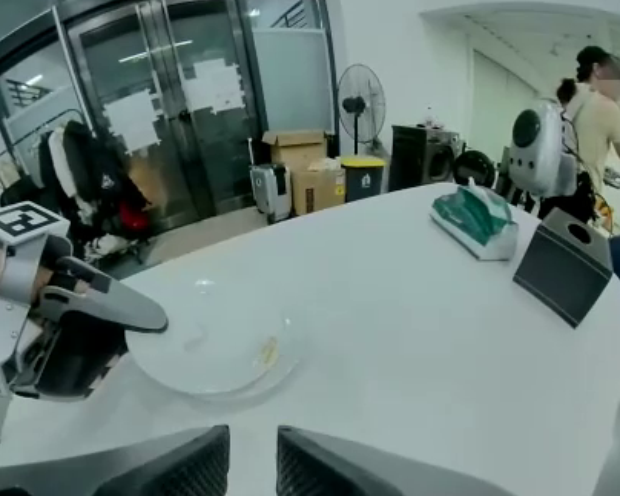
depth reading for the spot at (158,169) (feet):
7.3
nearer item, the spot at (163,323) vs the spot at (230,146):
spot at (163,323)
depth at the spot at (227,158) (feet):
8.4
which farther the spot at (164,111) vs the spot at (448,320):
spot at (164,111)
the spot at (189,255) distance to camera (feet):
1.3
